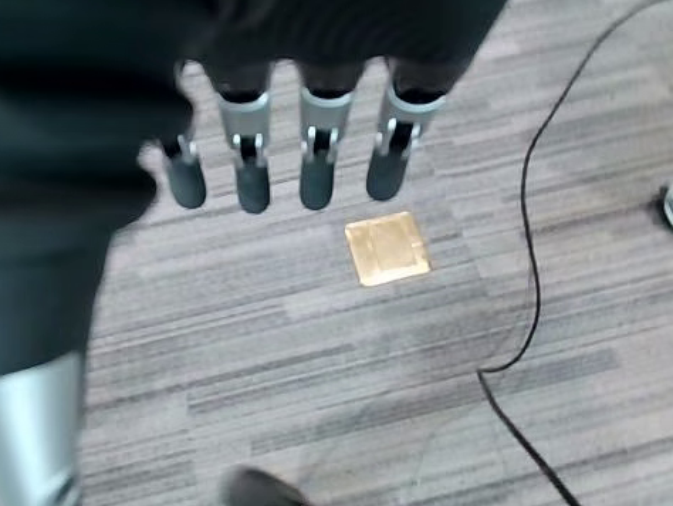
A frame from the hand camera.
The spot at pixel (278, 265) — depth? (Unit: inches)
Close to 25.4 inches.

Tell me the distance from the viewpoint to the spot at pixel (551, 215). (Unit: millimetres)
Estimated at 688 millimetres.

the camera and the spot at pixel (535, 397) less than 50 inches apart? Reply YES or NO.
YES.

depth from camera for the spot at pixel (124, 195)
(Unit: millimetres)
The spot at pixel (124, 195) sits about 63 millimetres away.

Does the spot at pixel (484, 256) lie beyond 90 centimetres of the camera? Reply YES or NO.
NO.

